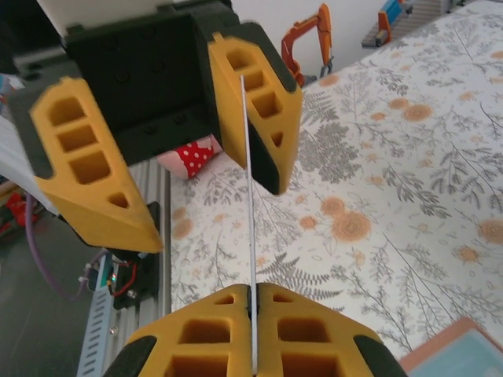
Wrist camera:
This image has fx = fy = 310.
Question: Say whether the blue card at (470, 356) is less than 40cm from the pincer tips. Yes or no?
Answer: Yes.

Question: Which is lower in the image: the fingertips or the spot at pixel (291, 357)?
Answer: The spot at pixel (291, 357).

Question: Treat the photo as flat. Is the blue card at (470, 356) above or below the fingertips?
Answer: Below.

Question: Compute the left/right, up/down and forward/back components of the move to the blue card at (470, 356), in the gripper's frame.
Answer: Right: 17.3cm, then down: 15.7cm, then forward: 9.1cm.

